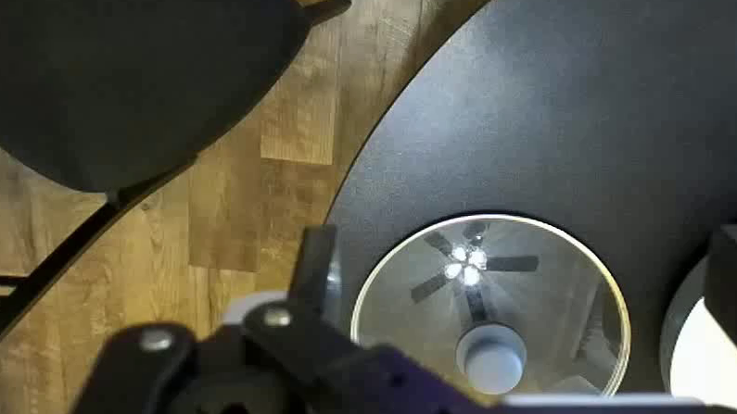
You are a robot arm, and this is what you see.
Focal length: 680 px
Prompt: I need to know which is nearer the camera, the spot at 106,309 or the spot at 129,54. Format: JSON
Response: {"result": "spot at 129,54"}

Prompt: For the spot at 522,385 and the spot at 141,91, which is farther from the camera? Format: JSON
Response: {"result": "spot at 141,91"}

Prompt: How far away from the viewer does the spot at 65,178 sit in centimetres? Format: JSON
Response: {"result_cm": 96.6}

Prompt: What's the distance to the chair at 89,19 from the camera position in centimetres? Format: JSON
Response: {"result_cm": 86.6}

